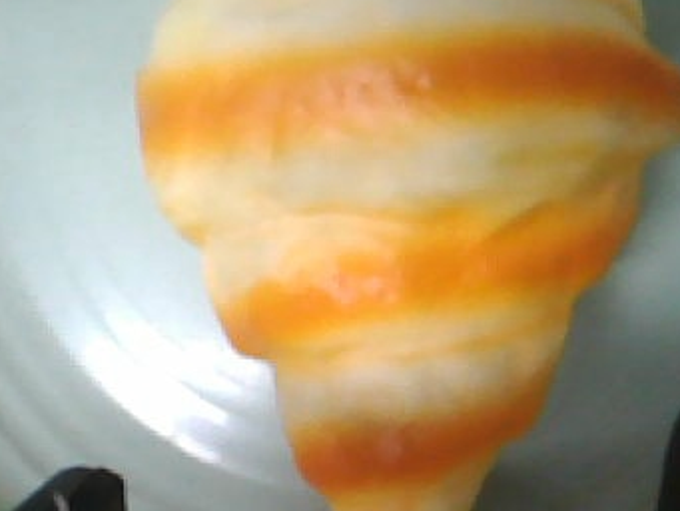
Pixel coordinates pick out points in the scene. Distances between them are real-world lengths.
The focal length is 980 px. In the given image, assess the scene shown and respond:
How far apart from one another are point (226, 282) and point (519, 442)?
0.059m

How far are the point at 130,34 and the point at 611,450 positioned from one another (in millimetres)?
113

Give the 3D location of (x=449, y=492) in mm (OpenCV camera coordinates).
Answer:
(16, 35, 145)

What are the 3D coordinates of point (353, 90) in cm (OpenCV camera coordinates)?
(0.2, -2.2, 12.9)

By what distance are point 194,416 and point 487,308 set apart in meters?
0.066

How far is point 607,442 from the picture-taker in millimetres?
164

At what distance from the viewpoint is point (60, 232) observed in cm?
18.3

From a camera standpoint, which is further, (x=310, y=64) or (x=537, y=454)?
(x=537, y=454)

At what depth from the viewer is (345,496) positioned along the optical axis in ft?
0.485

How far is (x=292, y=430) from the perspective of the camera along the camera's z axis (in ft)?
0.495

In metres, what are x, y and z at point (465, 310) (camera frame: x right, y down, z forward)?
(0.017, 0.008, 0.136)

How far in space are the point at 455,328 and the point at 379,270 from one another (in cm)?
1.4

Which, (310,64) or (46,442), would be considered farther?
(46,442)

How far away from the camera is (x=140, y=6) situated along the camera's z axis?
0.182 meters

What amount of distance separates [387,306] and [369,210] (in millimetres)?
14

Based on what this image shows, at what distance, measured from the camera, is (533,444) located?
0.547 ft

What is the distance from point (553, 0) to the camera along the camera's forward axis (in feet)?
0.425

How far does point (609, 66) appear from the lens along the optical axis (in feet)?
0.430

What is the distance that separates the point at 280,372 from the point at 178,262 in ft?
0.130

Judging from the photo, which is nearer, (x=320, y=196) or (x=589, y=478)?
(x=320, y=196)

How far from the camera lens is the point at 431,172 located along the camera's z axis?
0.128 m
